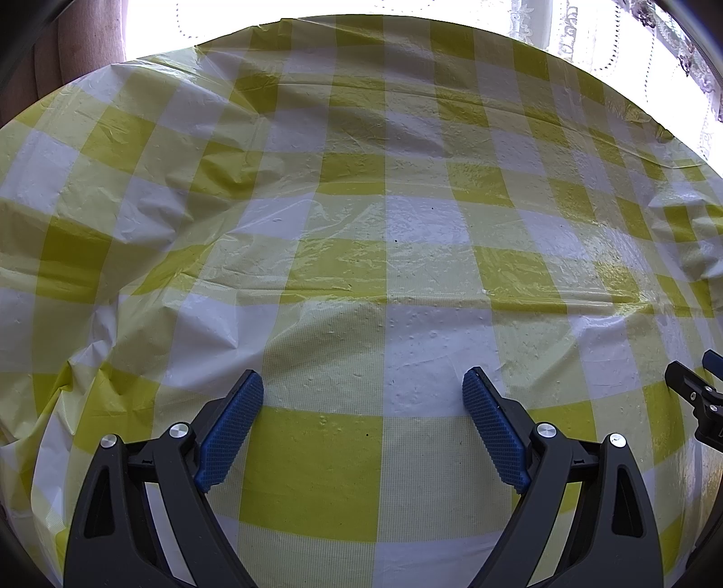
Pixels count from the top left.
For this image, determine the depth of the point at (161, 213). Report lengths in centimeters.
approx. 17.3 cm
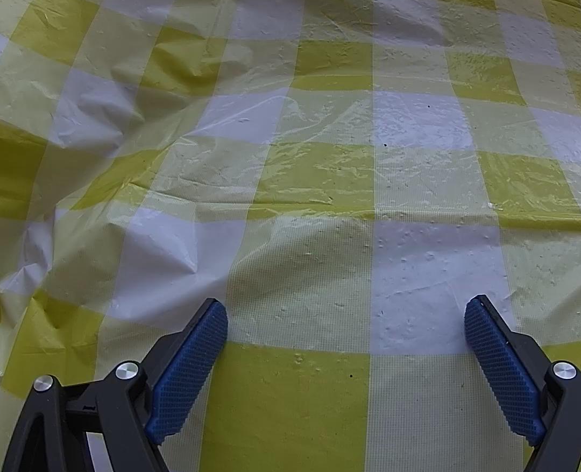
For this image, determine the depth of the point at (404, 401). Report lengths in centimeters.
approx. 9.9 cm
